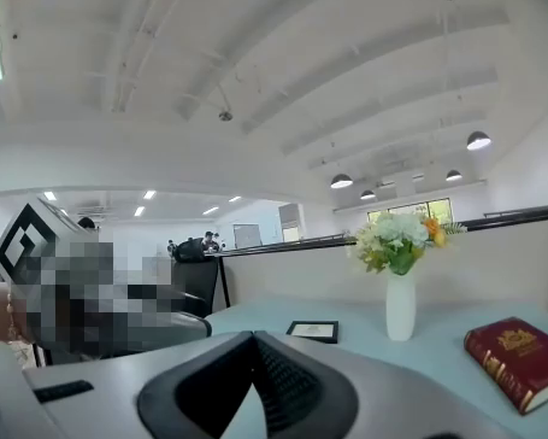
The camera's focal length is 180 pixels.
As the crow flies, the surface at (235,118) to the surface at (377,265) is 392.1 cm.
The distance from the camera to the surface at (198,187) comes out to 318.4 cm.
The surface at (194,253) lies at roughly 117.2 cm from the camera.
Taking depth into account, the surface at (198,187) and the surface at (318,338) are 327.8 cm apart.
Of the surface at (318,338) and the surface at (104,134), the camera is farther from the surface at (104,134).
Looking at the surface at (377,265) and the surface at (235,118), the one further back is the surface at (235,118).
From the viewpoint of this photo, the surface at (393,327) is 37.0 cm away.
